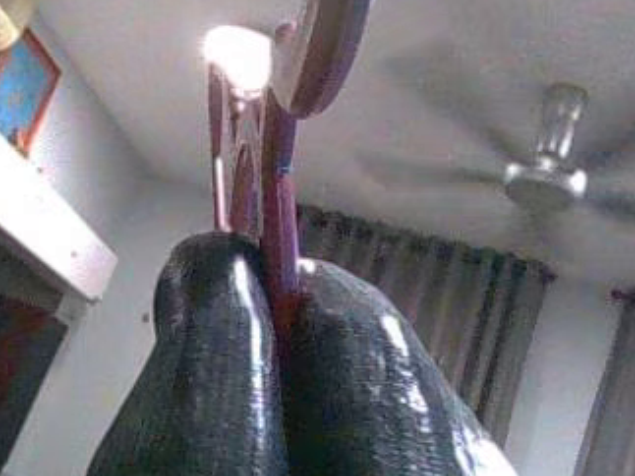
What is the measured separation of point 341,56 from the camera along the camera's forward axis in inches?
2.72

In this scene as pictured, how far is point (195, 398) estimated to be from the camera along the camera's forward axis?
2.56 inches

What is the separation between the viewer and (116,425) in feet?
0.23

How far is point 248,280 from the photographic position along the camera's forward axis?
0.266 ft

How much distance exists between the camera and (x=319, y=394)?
0.07 metres

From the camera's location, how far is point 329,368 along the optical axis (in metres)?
0.07

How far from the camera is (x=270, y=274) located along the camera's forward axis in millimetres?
87

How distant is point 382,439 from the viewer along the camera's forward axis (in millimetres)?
65
